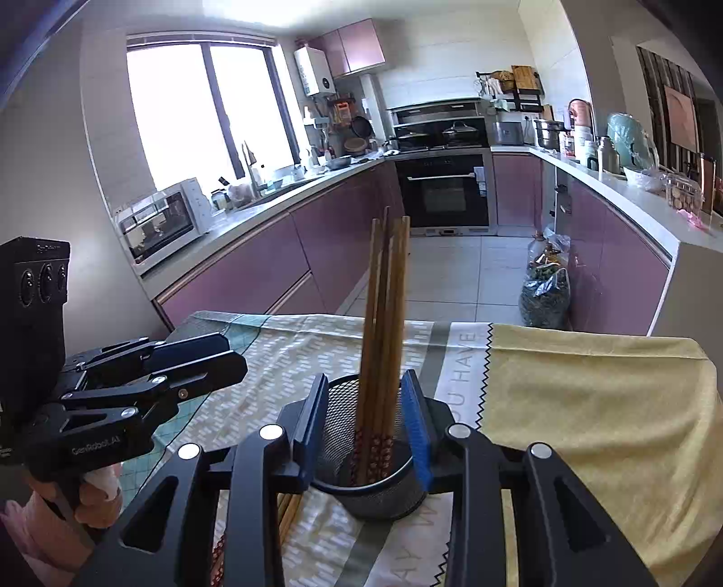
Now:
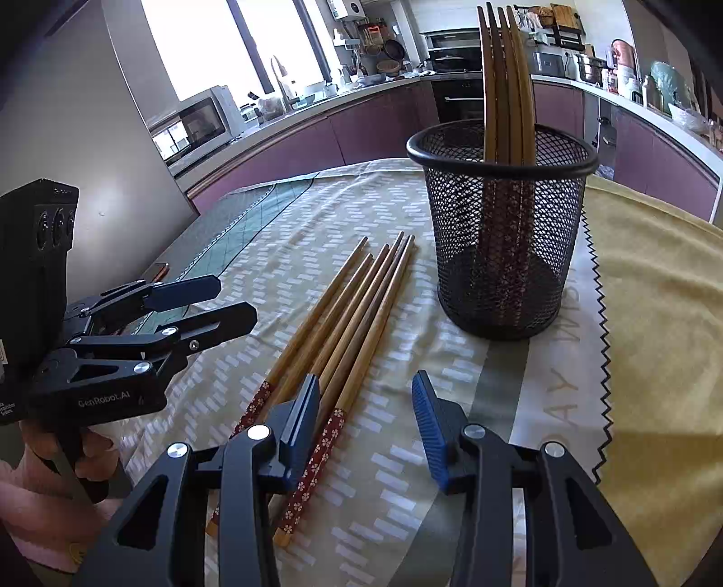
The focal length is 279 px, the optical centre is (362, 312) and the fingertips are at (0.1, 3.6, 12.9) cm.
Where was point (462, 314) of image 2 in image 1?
[348, 500]
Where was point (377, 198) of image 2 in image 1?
[307, 368]
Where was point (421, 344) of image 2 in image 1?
[320, 520]
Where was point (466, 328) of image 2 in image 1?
[349, 512]
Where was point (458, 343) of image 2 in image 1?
[343, 522]
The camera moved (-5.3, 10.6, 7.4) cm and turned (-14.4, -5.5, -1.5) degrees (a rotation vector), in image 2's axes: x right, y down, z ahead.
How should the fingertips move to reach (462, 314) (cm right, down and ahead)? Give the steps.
Match in image 1: (348, 500)
Lens distortion: too large to triangulate
Depth ≈ 14.6 cm
Right of the camera ≈ 5.5 cm
Down from the camera ≈ 0.1 cm
Offset = (right, down, depth) − fingertips = (5.5, 0.1, 14.6) − (0.1, 3.6, 12.9) = (5.4, -3.5, 1.7) cm
Would closing now pinch that exact spot? no
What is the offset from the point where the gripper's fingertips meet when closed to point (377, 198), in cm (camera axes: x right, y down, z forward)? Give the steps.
Match in image 1: (307, 368)
Lens distortion: too large to triangulate
Depth ≈ 28.3 cm
Right of the camera ≈ 1.6 cm
Down from the camera ≈ -12.4 cm
Offset = (right, down, depth) − fingertips = (1.6, -12.4, 28.3) − (0.1, 3.6, 12.9) = (1.5, -16.0, 15.4) cm
Would closing now pinch that exact spot? no
